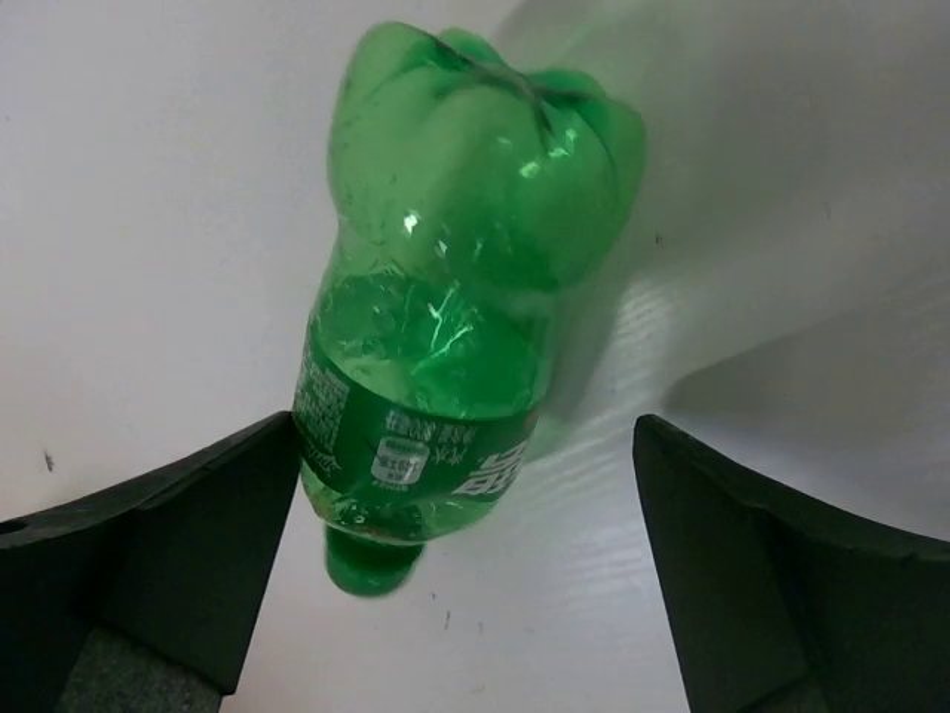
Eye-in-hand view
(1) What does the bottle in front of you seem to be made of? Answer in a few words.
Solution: Thin, see-through plastic
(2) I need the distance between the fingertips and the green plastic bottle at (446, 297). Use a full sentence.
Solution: Distance from the claw tips to the green plastic bottle at (446, 297) is estimated at 4.7 cm.
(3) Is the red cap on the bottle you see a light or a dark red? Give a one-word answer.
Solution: Green
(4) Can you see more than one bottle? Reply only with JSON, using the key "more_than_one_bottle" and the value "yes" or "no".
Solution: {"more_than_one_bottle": "no"}
